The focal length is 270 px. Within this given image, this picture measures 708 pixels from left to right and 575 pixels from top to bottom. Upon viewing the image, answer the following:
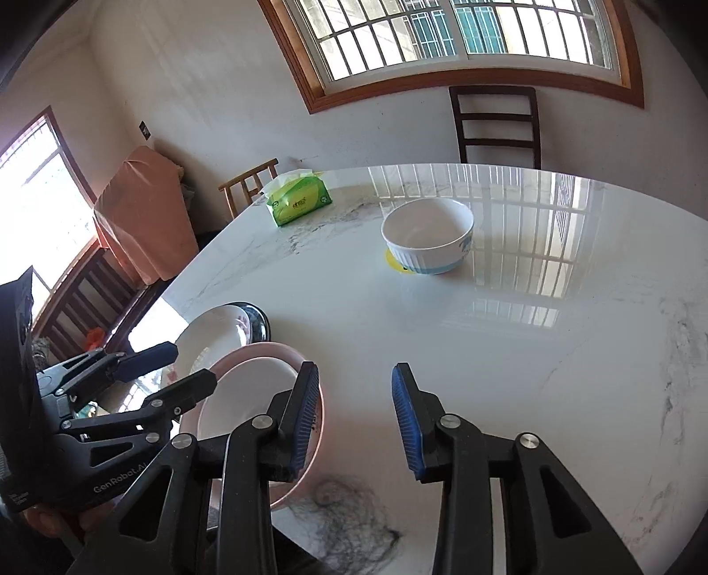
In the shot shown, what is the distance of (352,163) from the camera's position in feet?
3.996

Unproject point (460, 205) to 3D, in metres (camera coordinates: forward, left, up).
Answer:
(0.300, -0.131, 0.116)

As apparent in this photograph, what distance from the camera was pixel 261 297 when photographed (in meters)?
0.405

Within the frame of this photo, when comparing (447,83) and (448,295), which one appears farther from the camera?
(447,83)

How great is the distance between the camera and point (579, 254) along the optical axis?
10.21 inches

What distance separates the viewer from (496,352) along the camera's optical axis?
22.9 cm

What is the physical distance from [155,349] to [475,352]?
0.879 feet

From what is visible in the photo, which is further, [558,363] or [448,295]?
[448,295]

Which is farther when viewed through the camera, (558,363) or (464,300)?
(464,300)

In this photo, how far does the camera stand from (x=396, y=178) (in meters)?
0.540

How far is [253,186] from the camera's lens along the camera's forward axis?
1447mm

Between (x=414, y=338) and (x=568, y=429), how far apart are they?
18.0 centimetres

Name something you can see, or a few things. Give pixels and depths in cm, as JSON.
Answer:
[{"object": "pink plate", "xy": [266, 352], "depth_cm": 22.0}]

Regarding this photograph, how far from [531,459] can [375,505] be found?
171 millimetres

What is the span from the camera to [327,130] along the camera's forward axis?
1124 mm

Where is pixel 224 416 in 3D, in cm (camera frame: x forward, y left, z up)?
(20.5, 11.3, -10.2)

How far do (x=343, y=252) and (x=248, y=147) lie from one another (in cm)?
144.5

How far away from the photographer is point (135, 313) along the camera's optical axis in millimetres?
1756
